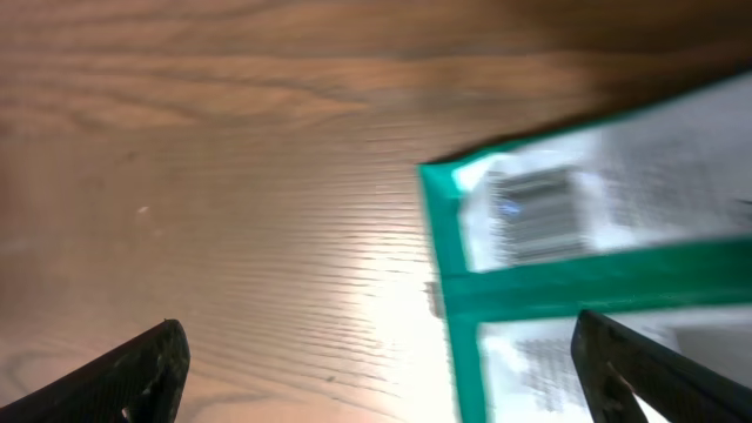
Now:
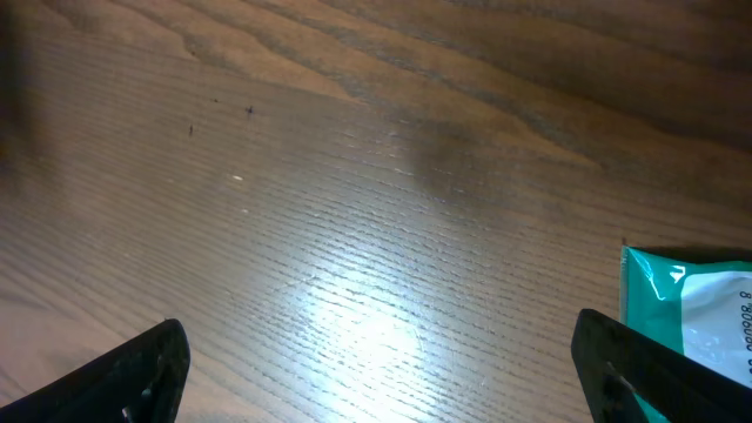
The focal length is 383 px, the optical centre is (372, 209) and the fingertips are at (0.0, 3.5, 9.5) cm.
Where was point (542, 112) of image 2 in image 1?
[314, 79]
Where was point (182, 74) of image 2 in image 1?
[78, 144]
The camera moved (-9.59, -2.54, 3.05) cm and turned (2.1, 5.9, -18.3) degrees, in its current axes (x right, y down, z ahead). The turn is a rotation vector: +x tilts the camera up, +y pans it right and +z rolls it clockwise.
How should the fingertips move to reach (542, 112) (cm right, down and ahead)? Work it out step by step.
Same point in image 1: (314, 79)
Lens distortion: small
With the camera's turn undone = (314, 79) rotated by (-2.1, -5.9, 18.3) degrees = (317, 75)
Parallax in x = 317 - 542 = -225 px
Pixels from centre = 317 - 372 = -55 px
Depth = (focal length * move right - pixels from centre * move ahead) / parallax = (383 * (-9.59) - (-55) * 3.05) / (-225) = (-3672.97 - (-167.75)) / (-225) = -3505.22 / (-225) = 15.6 cm
Right of the camera = (x - centre x) * depth / focal length = (542 - 372) * 15.6 / 383 = 6.9 cm
Down from the camera = (y - centre y) * depth / focal length = (112 - 209) * 15.6 / 383 = -4.0 cm
Offset = (right, down, depth) - fingertips = (6.9, -4.0, 15.6) - (0.0, 3.5, 9.5) = (6.9, -7.5, 6.1) cm
Would the fingertips close on that exact spot? no
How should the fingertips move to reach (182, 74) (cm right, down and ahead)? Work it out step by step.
Same point in image 1: (78, 144)
Lens distortion: small
With the camera's turn undone = (78, 144) rotated by (-2.1, -5.9, 18.3) degrees = (51, 51)
Parallax in x = 51 - 182 = -131 px
Pixels from centre = 51 - 372 = -321 px
Depth = (focal length * move right - pixels from centre * move ahead) / parallax = (383 * (-9.59) - (-321) * 3.05) / (-131) = (-3672.97 - (-979.05)) / (-131) = -2693.92 / (-131) = 20.6 cm
Right of the camera ≈ -10.4 cm
Down from the camera ≈ -7.3 cm
Offset = (right, down, depth) - fingertips = (-10.4, -7.3, 20.6) - (0.0, 3.5, 9.5) = (-10.4, -10.8, 11.1) cm
Would the fingertips close on that exact spot? no
